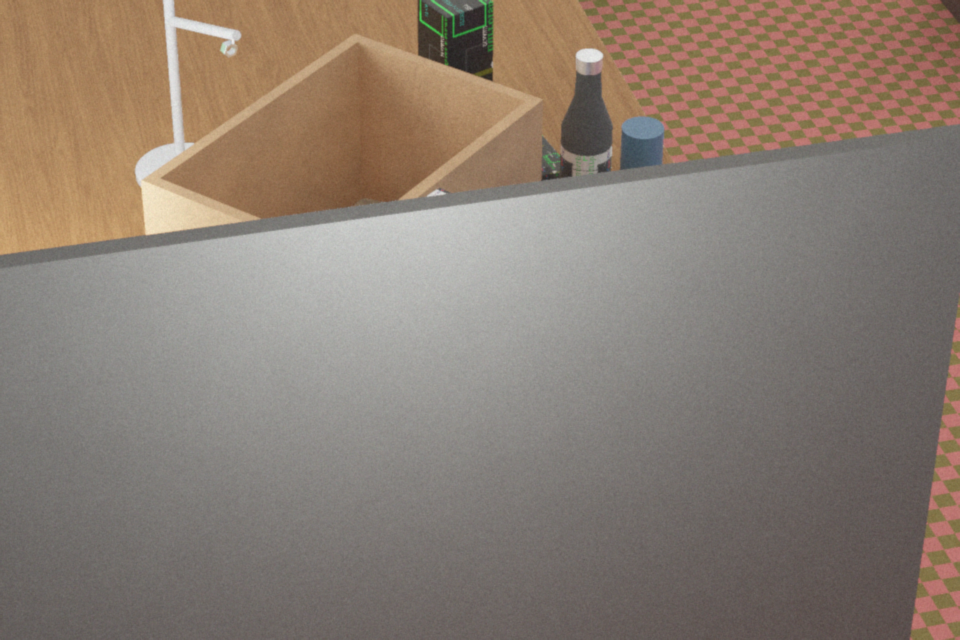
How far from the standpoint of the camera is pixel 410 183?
2957 millimetres

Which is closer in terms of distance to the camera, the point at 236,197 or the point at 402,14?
the point at 236,197

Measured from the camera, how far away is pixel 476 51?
3.043 metres

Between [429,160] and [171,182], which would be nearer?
[171,182]

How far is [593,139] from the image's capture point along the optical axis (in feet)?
9.444

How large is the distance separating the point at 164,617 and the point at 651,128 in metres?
1.021

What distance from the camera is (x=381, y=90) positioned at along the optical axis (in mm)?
2908

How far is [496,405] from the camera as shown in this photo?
88.49 inches

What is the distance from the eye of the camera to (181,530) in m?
2.239

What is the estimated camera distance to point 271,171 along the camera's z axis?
2832 mm

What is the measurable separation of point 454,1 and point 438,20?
34mm

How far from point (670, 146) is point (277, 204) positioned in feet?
5.948

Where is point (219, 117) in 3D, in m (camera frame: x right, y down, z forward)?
(-0.330, -0.256, 3.176)

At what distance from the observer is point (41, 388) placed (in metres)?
2.112

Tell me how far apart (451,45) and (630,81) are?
5.842 feet

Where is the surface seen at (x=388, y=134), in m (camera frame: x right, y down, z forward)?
(-0.107, -0.217, 2.937)

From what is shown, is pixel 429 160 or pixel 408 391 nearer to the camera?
pixel 408 391

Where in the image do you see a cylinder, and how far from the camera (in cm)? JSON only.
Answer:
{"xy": [641, 143], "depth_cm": 301.5}
